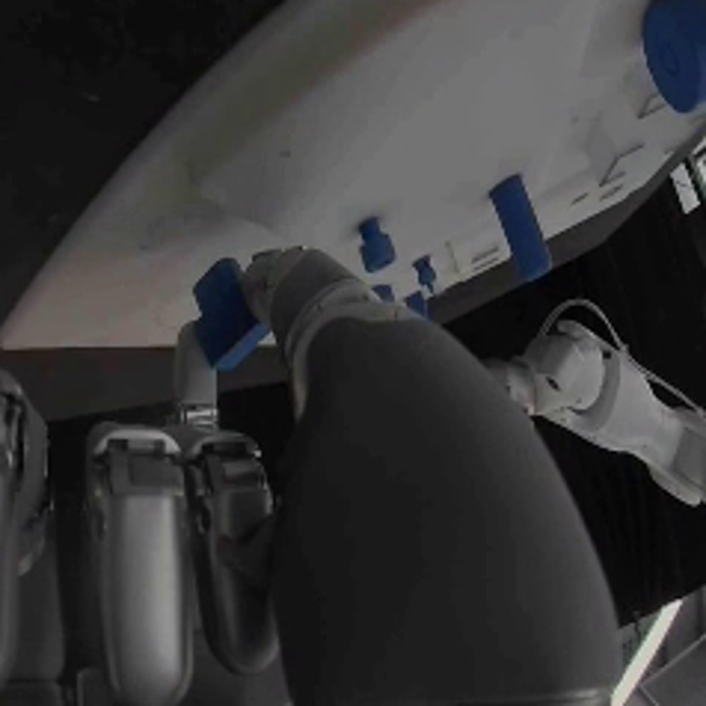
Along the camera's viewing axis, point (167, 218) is 4.5 inches out.
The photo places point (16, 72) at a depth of 2.1 inches.
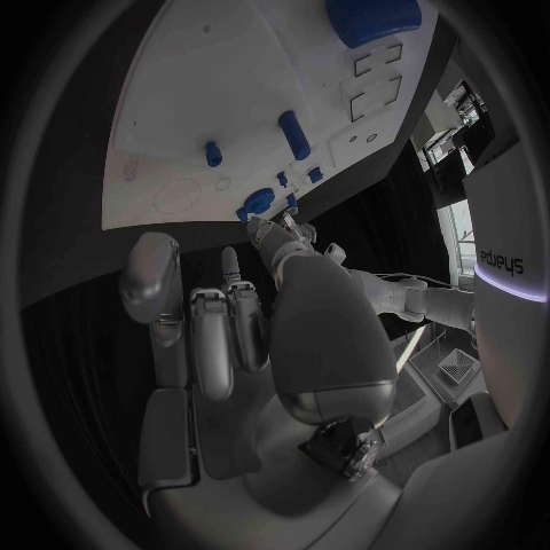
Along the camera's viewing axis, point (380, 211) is 45.0 inches out.
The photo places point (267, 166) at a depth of 7.9 inches.
